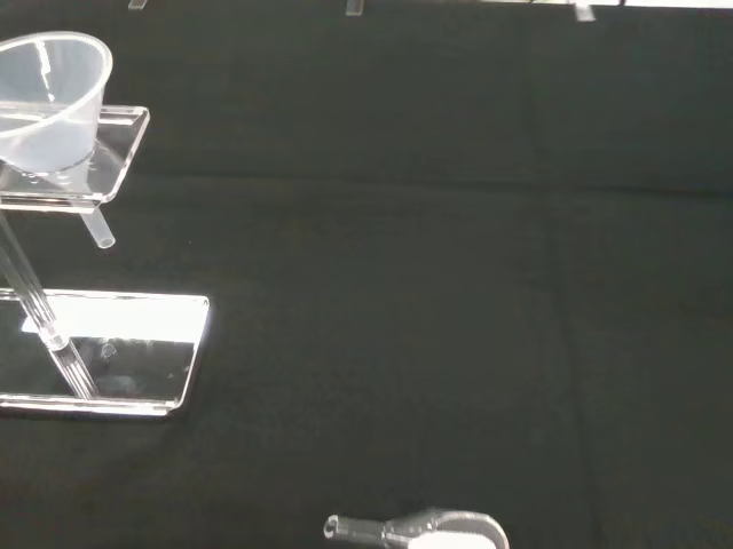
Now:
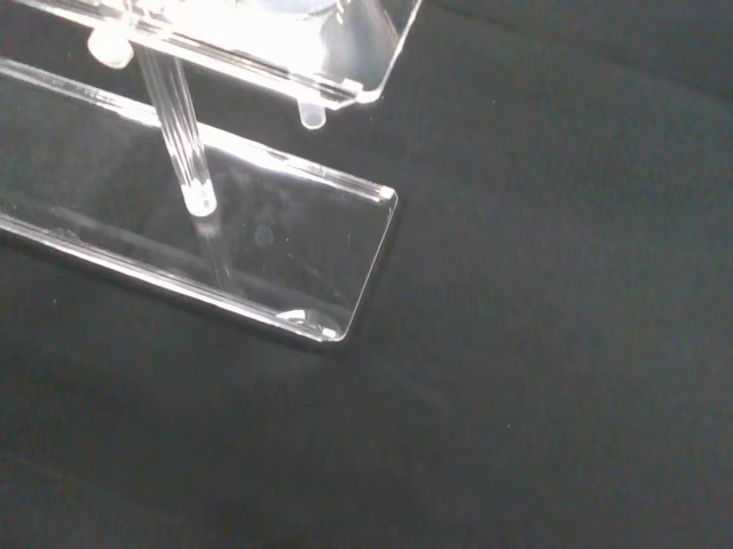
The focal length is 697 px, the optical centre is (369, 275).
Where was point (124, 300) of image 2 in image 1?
[4, 424]
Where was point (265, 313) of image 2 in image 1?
[116, 405]
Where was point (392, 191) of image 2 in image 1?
[204, 298]
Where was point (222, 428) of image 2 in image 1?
[96, 493]
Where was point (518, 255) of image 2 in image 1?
[306, 316]
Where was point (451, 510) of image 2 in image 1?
[284, 500]
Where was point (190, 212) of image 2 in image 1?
[49, 349]
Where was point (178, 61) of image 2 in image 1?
[7, 228]
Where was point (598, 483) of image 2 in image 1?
[390, 451]
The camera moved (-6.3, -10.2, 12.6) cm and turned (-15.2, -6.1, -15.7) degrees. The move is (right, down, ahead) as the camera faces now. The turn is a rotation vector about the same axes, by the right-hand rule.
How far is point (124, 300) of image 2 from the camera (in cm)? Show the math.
In image 1: (4, 424)
Lens distortion: small
With the camera's turn undone = (4, 424) rotated by (15.2, 6.1, 15.7) degrees = (94, 148)
Shift in y = 148 - 300 = -152 px
Pixels from centre = 148 - 275 = -127 px
Depth = (focal length * move down - pixels from centre * move ahead) / shift = (697 * (-10.2) - (-127) * 12.6) / (-152) = (-7109.4 - (-1600.2)) / (-152) = -5509.2 / (-152) = 36.2 cm
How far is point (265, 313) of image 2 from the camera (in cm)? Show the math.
In image 1: (116, 405)
Lens distortion: small
With the camera's turn undone = (116, 405) rotated by (15.2, 6.1, 15.7) degrees = (197, 159)
Shift in y = 159 - 313 = -154 px
Pixels from centre = 159 - 275 = -116 px
Depth = (focal length * move down - pixels from centre * move ahead) / shift = (697 * (-10.2) - (-116) * 12.6) / (-154) = (-7109.4 - (-1461.6)) / (-154) = -5647.8 / (-154) = 36.7 cm
